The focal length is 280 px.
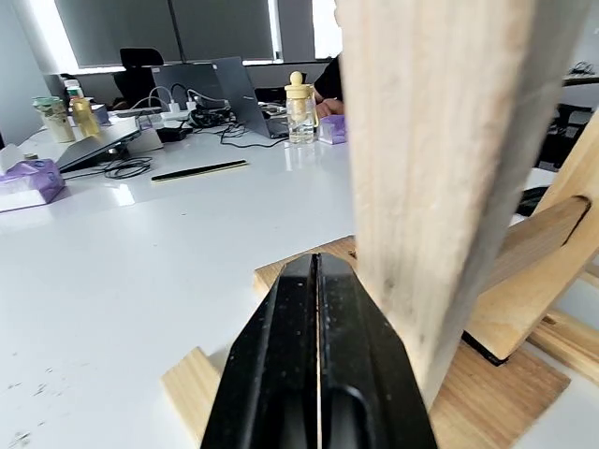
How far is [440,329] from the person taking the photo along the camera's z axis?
102mm

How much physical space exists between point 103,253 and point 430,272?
42.4cm

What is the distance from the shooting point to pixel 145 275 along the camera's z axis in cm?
33.5

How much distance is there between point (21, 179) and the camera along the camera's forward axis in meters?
0.504

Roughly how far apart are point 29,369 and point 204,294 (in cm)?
14.8

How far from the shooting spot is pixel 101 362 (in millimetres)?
236

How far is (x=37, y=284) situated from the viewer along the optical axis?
328 mm

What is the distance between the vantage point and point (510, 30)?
0.057 m

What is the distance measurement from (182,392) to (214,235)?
25.1cm

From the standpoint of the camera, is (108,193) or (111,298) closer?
(111,298)

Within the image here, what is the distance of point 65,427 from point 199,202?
378 millimetres

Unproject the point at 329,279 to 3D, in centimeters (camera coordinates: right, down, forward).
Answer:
(0.6, 1.0, 8.0)

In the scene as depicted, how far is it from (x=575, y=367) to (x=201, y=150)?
89.3cm

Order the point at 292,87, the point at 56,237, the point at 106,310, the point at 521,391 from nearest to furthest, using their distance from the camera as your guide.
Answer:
the point at 521,391, the point at 106,310, the point at 56,237, the point at 292,87

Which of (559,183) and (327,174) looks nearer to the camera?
(559,183)

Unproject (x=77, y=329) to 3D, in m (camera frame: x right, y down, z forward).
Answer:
(-0.219, 0.082, 0.268)

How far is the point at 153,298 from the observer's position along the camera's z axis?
11.81 inches

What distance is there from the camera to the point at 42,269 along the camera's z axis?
35.2 centimetres

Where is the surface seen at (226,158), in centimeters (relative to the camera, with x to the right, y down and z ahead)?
(-21.9, -22.4, 75.0)

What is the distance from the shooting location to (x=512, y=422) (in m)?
0.163

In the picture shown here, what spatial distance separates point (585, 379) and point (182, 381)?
0.288 metres

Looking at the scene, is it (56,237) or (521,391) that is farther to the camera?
(56,237)

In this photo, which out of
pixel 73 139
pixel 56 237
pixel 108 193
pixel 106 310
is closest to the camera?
pixel 106 310
